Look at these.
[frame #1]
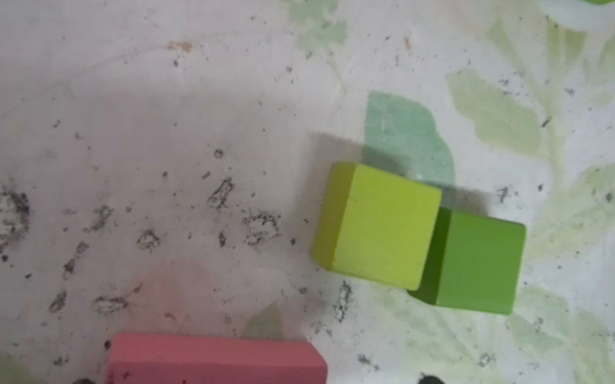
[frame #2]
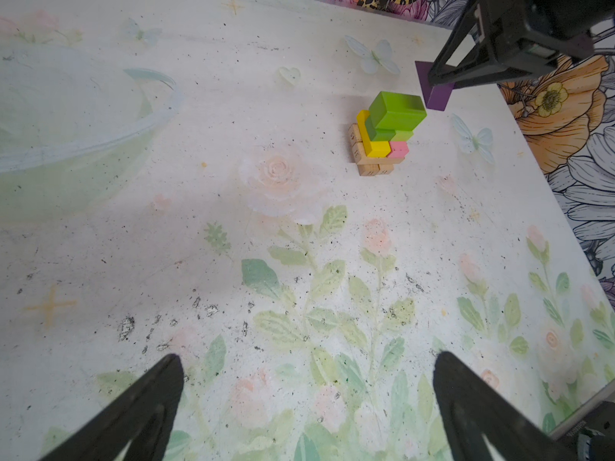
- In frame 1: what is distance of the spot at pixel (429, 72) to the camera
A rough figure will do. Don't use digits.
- thirteen centimetres
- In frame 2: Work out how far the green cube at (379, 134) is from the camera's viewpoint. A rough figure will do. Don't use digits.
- thirty-two centimetres
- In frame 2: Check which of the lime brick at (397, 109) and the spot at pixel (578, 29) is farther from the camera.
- the lime brick at (397, 109)
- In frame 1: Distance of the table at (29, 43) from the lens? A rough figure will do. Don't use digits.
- nine centimetres
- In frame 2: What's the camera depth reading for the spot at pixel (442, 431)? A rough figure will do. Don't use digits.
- twenty-nine centimetres
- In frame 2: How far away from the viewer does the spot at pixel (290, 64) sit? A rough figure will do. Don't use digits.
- thirty-nine centimetres
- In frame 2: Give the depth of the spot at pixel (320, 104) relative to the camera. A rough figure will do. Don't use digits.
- thirty-eight centimetres
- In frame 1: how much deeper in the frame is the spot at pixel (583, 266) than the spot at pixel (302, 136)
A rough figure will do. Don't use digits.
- five centimetres
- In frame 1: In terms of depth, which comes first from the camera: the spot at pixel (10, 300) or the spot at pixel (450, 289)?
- the spot at pixel (10, 300)
